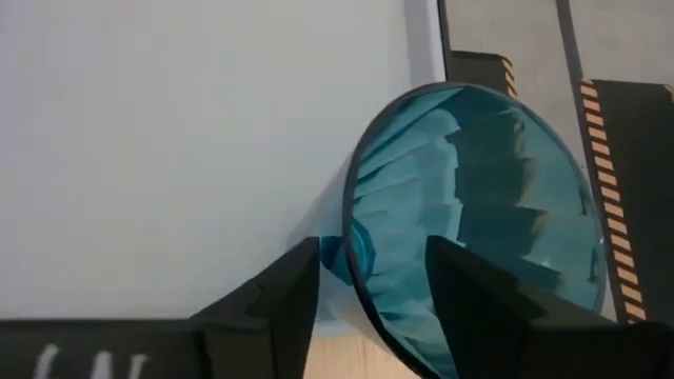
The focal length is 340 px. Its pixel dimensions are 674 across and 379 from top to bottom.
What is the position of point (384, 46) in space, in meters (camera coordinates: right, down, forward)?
(0.039, -0.120, 0.282)

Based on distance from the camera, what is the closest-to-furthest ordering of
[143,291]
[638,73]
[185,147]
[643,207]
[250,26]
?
[143,291]
[185,147]
[250,26]
[643,207]
[638,73]

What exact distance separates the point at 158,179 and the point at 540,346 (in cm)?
23.5

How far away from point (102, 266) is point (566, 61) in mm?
1689

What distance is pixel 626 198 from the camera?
4.252 ft

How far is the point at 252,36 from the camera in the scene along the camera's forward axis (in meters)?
0.263

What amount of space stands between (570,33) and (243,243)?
5.717 feet

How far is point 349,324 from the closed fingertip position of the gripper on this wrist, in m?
0.129

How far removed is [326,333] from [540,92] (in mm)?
1433

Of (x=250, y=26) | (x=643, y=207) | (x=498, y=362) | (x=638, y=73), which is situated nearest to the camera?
(x=498, y=362)

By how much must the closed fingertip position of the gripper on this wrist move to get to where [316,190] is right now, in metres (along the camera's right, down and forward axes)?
(-0.026, -0.020, 0.139)

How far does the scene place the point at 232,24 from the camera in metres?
0.262

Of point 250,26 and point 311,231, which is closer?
point 311,231

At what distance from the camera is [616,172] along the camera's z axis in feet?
4.309

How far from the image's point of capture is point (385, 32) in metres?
0.286

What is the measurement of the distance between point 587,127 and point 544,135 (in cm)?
150.9

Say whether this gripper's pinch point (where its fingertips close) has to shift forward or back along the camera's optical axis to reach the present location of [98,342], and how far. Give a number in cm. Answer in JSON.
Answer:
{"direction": "back", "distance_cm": 7.3}

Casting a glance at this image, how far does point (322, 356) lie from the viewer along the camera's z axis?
22.7 cm

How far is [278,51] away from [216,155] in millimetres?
95

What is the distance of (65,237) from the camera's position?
0.212 meters

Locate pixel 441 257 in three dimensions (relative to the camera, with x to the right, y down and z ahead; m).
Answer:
(0.028, 0.017, 0.092)

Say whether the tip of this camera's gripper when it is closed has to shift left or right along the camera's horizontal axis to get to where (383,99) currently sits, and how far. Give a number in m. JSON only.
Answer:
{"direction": "right", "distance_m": 0.026}

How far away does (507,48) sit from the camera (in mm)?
1321

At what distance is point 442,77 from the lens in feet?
0.858

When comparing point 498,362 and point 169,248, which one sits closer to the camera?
point 498,362

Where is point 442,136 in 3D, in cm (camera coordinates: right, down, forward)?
(4.4, -2.4, 14.4)

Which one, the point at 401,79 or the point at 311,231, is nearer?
the point at 311,231
